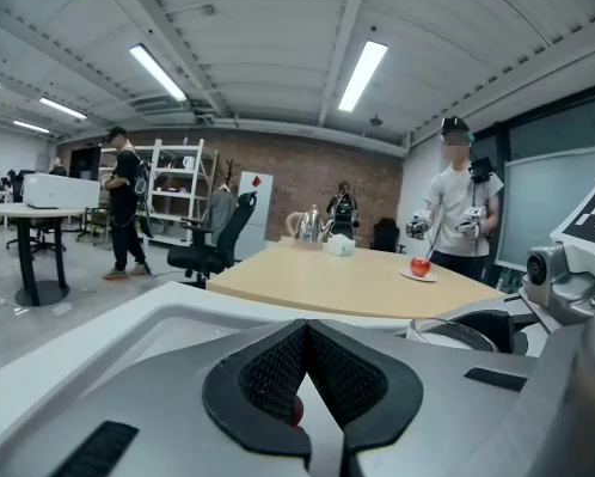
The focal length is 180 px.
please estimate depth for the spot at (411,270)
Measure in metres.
About 0.650 m from the camera.
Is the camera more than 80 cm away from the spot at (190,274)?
yes
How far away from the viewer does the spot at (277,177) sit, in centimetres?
Its depth is about 335.8 cm.
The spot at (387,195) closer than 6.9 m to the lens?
yes
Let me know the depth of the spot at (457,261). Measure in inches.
It's roughly 35.8 in from the lens.
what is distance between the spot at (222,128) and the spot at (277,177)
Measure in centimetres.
About 157.0 cm apart.
